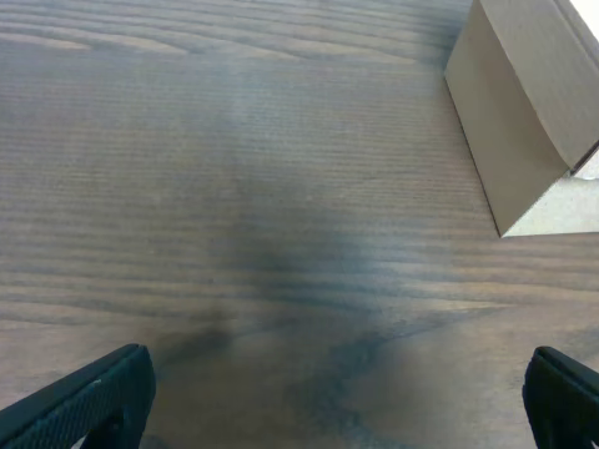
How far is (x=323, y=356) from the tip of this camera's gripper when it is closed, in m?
0.089

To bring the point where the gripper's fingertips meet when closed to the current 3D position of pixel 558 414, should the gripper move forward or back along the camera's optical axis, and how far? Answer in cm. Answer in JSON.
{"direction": "back", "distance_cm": 1.7}

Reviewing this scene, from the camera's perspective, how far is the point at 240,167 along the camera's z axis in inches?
9.03

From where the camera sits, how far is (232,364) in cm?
17.7

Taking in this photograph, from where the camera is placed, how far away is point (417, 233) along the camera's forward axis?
0.213 m

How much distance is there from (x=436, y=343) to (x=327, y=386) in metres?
0.054

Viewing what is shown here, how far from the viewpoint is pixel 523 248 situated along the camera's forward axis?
0.212 meters

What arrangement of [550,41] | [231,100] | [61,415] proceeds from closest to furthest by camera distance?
1. [61,415]
2. [550,41]
3. [231,100]

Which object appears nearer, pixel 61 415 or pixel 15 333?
pixel 61 415

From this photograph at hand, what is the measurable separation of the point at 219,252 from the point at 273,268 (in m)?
0.028

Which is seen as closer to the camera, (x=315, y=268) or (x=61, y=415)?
(x=61, y=415)

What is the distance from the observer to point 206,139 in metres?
0.238

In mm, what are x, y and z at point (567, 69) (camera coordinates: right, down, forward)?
(108, -63, 154)

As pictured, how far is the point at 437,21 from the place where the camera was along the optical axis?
30.9cm

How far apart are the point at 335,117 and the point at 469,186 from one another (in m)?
0.092

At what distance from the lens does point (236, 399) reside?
17.0 centimetres

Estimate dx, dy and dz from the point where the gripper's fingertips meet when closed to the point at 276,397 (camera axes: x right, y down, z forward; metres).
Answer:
(-0.017, 0.039, 0.076)

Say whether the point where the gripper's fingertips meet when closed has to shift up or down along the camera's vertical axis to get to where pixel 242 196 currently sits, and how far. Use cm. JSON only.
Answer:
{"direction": "up", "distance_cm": 4.9}

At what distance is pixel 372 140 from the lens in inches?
9.64

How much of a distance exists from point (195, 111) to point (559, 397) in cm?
23.0

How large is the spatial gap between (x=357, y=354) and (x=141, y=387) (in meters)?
0.106

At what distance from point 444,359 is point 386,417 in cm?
3.8

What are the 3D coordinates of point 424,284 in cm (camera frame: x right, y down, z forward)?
(6.3, 3.0, 19.9)

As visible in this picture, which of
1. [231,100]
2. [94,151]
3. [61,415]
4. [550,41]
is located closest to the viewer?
[61,415]

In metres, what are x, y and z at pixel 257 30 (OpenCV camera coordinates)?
(-0.029, -0.137, 0.289)

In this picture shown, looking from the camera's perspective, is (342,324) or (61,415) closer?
(61,415)

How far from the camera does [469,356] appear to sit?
182 millimetres
